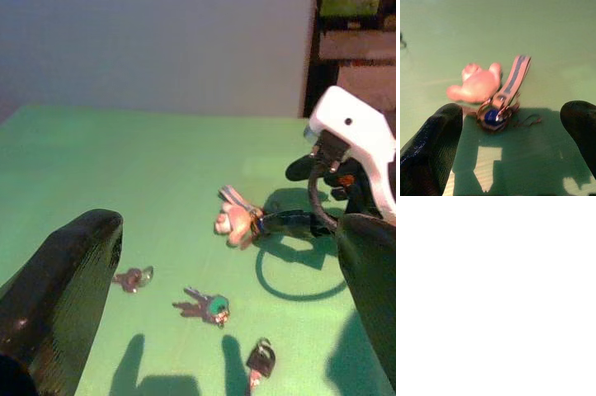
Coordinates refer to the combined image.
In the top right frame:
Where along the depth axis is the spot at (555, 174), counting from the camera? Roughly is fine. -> 12 centimeters
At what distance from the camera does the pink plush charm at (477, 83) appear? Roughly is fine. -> 14 centimeters
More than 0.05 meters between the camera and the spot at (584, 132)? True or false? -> True
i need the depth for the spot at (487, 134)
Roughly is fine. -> 14 centimeters
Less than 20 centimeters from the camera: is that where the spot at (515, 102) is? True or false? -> True
